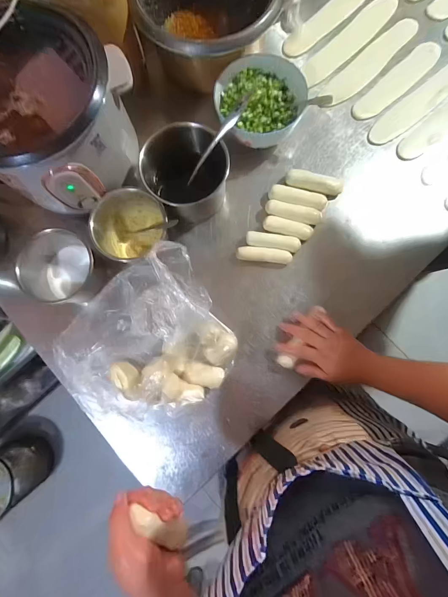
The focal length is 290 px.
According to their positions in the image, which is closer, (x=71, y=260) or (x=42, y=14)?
(x=42, y=14)

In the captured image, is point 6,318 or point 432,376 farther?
point 6,318

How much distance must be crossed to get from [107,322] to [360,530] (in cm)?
49.5

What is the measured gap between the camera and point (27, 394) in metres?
1.147

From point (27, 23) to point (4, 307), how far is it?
0.475 m

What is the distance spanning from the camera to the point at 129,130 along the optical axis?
54.9cm

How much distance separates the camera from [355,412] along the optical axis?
0.479 m

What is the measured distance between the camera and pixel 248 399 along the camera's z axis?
0.548 meters

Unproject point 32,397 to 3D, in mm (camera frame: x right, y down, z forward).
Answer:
(-762, 394, 1164)

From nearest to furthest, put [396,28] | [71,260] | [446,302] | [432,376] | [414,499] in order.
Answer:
[414,499]
[432,376]
[71,260]
[396,28]
[446,302]

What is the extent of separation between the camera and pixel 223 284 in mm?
639

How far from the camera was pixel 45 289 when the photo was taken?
1.902ft

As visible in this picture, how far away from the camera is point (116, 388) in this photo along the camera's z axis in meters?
0.511

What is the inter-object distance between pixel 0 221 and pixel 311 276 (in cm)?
67.1

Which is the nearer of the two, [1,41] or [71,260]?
[1,41]

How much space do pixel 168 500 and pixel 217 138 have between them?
0.548m

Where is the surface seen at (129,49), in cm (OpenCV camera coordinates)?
(-19.8, -52.2, 61.2)

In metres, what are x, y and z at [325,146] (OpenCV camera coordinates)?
(0.216, -0.324, 0.624)

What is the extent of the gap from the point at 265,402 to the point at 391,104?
66.1cm

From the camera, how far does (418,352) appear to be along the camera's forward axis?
5.539 ft

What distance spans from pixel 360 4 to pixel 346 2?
32 millimetres

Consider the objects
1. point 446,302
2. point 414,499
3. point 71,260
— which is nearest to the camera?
point 414,499

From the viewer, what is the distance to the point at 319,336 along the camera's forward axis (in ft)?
1.669
